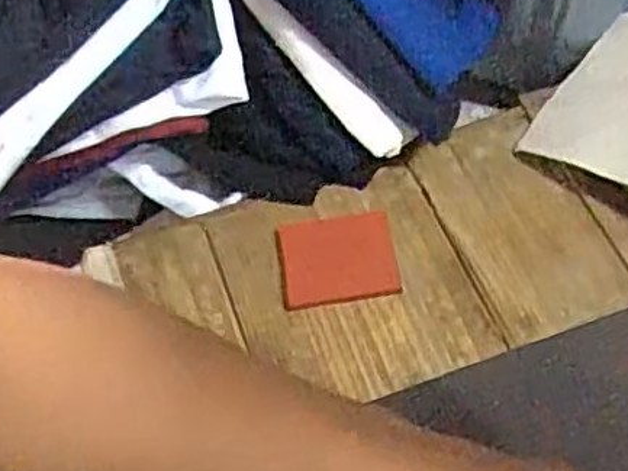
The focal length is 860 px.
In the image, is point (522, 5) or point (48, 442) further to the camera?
point (522, 5)

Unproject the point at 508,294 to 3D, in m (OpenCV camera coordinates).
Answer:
(0.154, 0.047, 0.679)

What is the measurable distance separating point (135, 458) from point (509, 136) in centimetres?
51.4

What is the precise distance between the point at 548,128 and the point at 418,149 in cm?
11.7

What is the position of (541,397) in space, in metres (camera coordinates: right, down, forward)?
(0.139, 0.099, 0.522)

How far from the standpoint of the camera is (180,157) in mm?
772

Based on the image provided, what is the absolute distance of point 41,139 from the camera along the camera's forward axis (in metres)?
0.71

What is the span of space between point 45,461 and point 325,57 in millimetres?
456

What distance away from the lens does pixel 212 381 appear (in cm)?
34.3

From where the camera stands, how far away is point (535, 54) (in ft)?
2.72

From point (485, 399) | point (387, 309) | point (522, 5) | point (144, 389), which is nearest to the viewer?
point (144, 389)

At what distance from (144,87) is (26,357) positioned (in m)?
0.41

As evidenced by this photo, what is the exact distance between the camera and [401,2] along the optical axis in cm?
80.1

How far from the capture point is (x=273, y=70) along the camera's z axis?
72.4cm

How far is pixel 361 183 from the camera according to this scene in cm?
75.9

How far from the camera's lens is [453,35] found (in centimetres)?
80.9

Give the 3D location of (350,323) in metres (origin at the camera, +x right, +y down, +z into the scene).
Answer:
(0.029, 0.070, 0.682)

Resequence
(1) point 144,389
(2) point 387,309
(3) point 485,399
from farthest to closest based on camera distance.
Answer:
(2) point 387,309, (3) point 485,399, (1) point 144,389

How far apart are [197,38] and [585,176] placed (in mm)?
343

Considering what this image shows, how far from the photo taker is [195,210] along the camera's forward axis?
0.78 metres

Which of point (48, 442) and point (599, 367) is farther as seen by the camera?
point (599, 367)

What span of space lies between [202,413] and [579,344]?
0.28 metres
